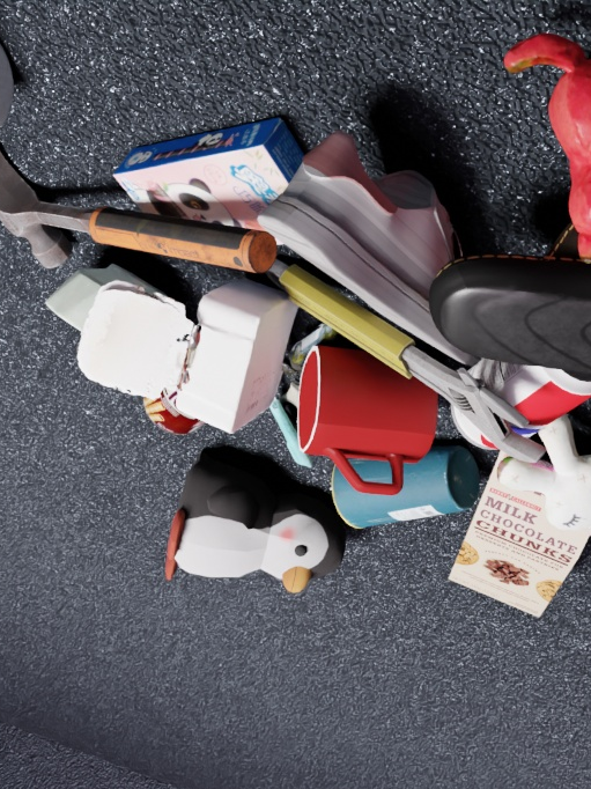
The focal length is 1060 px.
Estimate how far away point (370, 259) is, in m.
0.676
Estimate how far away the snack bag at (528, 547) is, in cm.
95.0
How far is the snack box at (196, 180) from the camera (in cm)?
78.3
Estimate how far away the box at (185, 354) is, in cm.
84.5
